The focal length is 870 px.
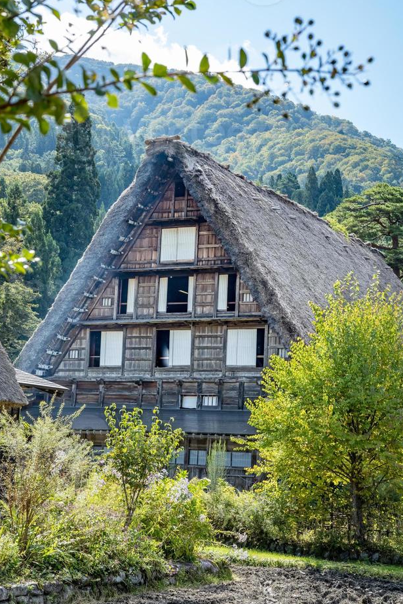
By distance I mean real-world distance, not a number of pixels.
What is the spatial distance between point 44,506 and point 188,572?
263 centimetres

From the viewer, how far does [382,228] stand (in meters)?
44.0

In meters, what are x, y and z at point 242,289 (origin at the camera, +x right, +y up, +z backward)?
(1.19, 0.35, -25.20)

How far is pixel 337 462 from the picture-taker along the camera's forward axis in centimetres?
1660

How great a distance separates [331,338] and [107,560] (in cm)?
754

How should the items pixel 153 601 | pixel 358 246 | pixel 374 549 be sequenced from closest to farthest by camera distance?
1. pixel 153 601
2. pixel 374 549
3. pixel 358 246

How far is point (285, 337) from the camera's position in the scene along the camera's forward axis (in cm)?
2279

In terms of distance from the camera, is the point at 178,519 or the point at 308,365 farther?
the point at 308,365

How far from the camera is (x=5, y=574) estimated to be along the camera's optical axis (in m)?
9.59

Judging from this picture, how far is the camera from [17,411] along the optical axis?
1781 cm

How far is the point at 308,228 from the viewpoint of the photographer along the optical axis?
107ft

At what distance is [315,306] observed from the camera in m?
18.3

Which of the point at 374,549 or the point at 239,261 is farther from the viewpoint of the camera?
the point at 239,261

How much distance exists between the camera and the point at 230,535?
17.6 meters

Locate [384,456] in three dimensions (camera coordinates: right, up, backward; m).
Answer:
(3.36, -2.85, -16.05)

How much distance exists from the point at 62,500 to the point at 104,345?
15703mm

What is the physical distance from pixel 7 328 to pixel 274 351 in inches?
726

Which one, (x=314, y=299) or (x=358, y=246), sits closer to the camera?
(x=314, y=299)

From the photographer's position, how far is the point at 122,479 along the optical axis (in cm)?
1293

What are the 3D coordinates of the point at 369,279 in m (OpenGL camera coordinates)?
(6.85, 0.92, -35.50)

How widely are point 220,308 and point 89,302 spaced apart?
4458mm

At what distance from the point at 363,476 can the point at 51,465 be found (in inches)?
314

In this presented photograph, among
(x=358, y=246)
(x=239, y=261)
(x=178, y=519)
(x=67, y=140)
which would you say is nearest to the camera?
(x=178, y=519)
